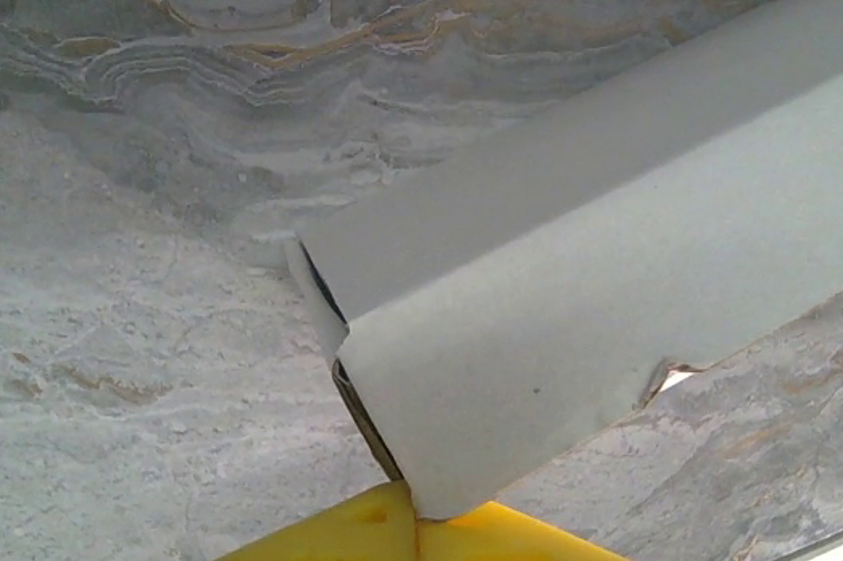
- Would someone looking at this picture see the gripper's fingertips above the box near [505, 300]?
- No.
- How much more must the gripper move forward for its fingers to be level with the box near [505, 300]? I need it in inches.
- It's 0.4 in.
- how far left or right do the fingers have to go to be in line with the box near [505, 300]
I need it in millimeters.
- 13 mm right, roughly.
